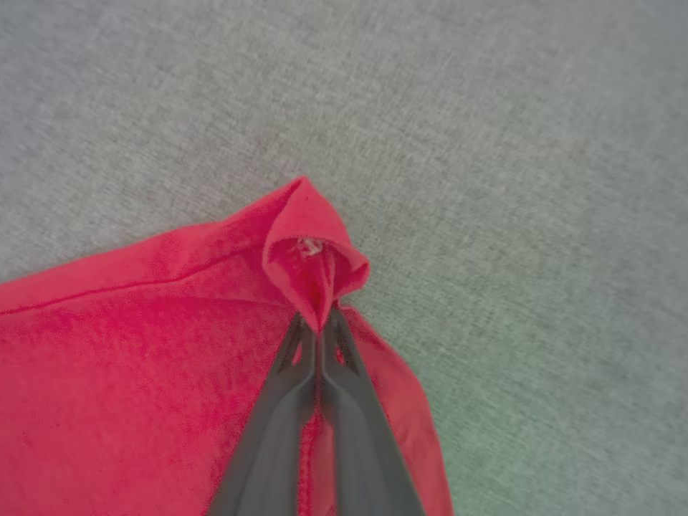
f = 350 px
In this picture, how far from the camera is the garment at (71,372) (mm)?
It's about 88 millimetres away.

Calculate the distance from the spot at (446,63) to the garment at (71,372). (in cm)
They're about 13.7 centimetres apart.

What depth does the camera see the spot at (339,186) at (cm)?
10.1 centimetres, roughly.

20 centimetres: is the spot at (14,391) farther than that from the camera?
No

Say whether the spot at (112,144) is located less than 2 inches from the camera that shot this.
No

